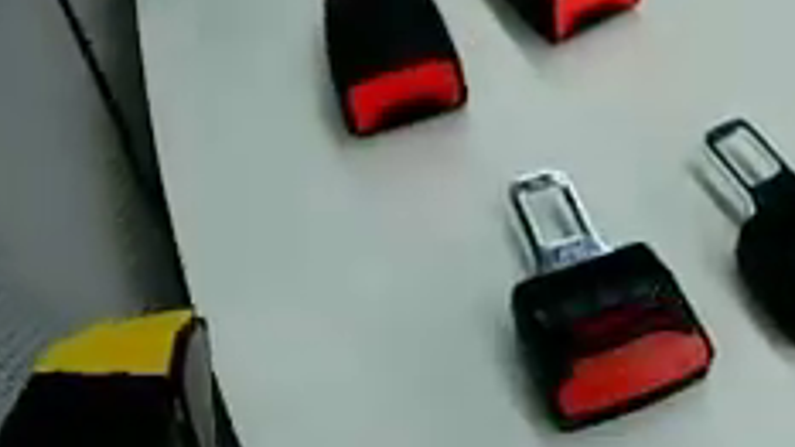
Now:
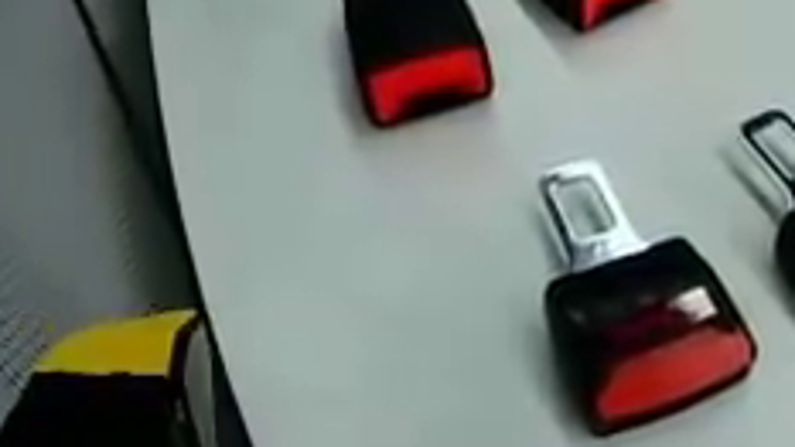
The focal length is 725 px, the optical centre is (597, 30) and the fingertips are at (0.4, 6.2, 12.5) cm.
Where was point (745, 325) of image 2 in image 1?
[702, 327]
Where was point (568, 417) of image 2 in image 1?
[536, 416]
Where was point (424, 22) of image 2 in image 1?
[401, 35]
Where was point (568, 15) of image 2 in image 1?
[541, 27]
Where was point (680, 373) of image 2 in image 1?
[641, 372]
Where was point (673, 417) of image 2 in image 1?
[635, 415]
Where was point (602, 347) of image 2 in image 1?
[567, 347]
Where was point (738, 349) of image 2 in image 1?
[696, 350]
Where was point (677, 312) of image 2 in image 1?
[638, 313]
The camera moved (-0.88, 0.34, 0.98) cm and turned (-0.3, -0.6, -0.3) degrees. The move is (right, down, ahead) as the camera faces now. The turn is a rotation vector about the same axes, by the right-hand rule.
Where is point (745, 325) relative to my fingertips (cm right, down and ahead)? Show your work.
Same point in image 1: (702, 327)
Lens distortion: too large to triangulate
Depth by eye: about 19.3 cm
Right of the camera: about 4.3 cm
Down from the camera: about 8.5 cm
Offset = (right, down, depth) - fingertips = (4.3, 8.5, 19.3) - (0.4, 6.2, 12.5) = (3.9, 2.3, 6.8) cm
Between the fingers? no
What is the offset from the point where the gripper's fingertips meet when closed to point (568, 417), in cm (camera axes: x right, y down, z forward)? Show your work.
Same point in image 1: (536, 416)
Lens distortion: too large to triangulate
Depth by eye: about 18.6 cm
Right of the camera: about -0.8 cm
Down from the camera: about 11.1 cm
Offset = (right, down, depth) - fingertips = (-0.8, 11.1, 18.6) - (0.4, 6.2, 12.5) = (-1.2, 4.9, 6.1) cm
Between the fingers? no
